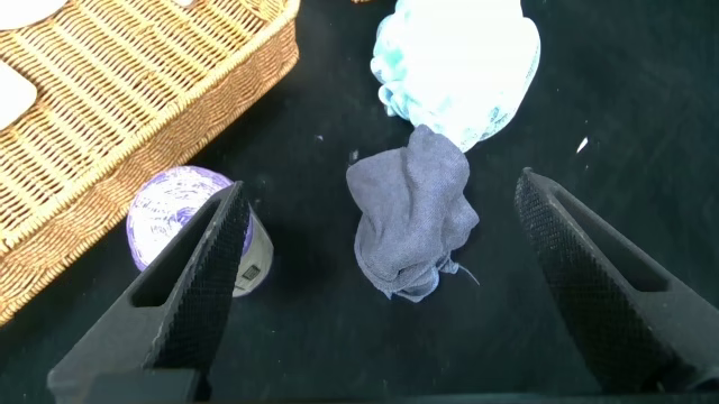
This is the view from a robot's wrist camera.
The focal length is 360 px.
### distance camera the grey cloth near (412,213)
255 millimetres

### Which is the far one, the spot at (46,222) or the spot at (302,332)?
the spot at (302,332)

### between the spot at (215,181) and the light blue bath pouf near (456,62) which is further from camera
the light blue bath pouf near (456,62)

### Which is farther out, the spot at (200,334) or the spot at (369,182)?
the spot at (369,182)

